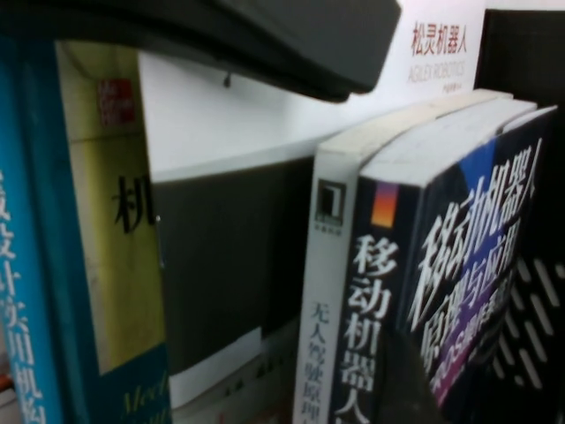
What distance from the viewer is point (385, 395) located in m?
0.084

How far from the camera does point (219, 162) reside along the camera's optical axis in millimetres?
109

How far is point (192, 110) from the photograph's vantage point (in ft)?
0.328

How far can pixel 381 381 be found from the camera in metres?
0.089

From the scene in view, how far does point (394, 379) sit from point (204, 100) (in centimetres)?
6.1

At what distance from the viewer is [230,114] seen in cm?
10.8

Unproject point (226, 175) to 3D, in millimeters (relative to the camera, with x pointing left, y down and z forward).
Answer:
(10, -9, 112)

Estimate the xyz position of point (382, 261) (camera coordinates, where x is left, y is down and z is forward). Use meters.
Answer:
(-0.022, 0.009, 0.110)

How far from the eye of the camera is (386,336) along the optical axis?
108mm

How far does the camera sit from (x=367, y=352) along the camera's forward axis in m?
0.117

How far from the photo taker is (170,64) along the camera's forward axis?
0.305ft

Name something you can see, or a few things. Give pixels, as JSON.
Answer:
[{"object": "book", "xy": [415, 291]}, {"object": "white-spined neighbour", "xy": [327, 291]}]
